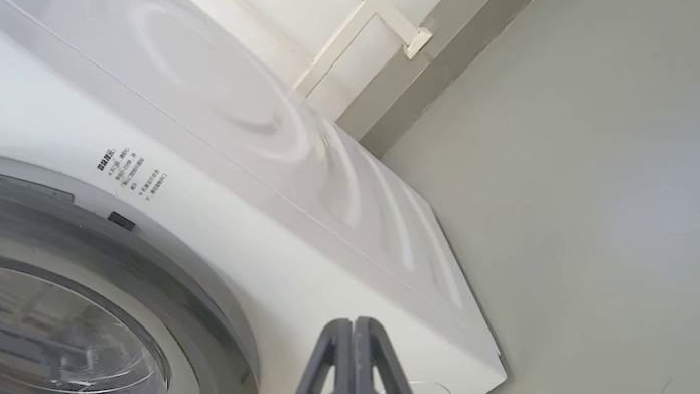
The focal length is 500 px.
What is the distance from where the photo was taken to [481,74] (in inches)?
41.98

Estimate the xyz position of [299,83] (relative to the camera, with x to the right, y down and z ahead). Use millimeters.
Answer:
(-111, -254, 1146)

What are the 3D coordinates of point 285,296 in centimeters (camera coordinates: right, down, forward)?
(-5.8, 9.3, 45.0)

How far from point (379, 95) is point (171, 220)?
2.630ft

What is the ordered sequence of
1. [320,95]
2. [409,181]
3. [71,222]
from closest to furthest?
[71,222] < [409,181] < [320,95]

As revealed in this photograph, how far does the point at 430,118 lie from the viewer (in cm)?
113.1

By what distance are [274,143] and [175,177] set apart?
0.158 metres

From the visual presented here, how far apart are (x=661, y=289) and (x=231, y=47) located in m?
0.566

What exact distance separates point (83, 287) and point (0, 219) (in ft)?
0.263

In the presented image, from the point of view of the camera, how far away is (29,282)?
40.3 cm

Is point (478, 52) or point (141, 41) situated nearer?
point (141, 41)

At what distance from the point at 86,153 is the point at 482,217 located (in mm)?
576

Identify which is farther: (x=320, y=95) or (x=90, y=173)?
(x=320, y=95)

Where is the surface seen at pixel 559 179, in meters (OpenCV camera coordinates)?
(0.292, -0.022, 0.693)

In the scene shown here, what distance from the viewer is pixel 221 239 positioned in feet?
1.365

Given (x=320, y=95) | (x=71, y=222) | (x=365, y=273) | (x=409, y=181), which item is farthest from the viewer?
(x=320, y=95)

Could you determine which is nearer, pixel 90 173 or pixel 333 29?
pixel 90 173

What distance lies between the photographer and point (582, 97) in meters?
0.757

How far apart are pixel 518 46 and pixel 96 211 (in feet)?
2.854

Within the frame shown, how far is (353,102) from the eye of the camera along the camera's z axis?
1.217 m

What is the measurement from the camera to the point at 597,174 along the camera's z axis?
642 millimetres

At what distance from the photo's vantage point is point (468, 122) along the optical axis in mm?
981

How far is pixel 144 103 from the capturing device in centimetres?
40.2
